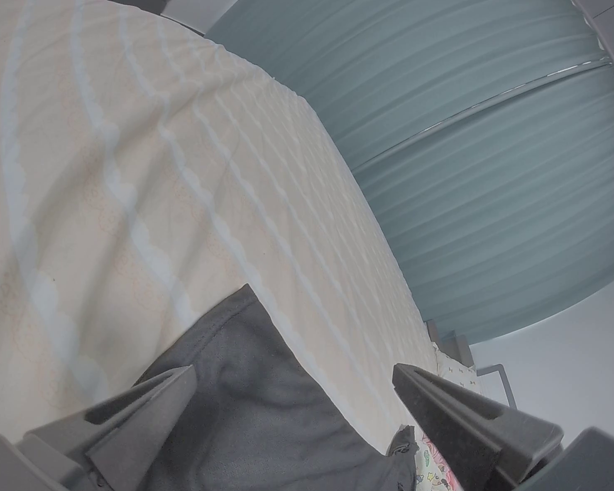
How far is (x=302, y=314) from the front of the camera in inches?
9.52

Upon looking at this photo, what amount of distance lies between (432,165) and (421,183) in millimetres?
129

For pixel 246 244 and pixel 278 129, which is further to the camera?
pixel 278 129

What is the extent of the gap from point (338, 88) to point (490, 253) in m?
1.457

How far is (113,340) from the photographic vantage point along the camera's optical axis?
0.085 metres

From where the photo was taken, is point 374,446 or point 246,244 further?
point 374,446

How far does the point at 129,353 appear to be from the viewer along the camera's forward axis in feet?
0.292

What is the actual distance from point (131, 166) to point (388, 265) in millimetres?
863

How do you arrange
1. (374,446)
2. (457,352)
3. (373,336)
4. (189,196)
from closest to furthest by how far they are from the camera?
(189,196) → (374,446) → (373,336) → (457,352)

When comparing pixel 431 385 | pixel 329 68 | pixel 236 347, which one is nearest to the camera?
pixel 431 385

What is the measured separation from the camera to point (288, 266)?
0.260 m

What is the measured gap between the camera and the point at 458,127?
106.0 cm

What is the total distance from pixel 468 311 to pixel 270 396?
1.845 meters

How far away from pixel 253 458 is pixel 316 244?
29.4 cm

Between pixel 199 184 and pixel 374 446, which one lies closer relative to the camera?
pixel 199 184

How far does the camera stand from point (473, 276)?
1308mm

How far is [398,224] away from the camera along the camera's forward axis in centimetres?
137.8

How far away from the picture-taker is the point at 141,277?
11.5 centimetres

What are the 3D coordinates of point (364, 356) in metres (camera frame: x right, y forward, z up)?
(0.101, 0.336, -0.188)

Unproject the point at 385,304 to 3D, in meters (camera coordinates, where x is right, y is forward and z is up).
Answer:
(0.221, 0.573, -0.162)

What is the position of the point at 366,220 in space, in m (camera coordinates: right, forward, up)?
(0.230, 0.825, 0.097)

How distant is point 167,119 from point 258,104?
11.87 inches

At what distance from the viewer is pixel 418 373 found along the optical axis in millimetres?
75
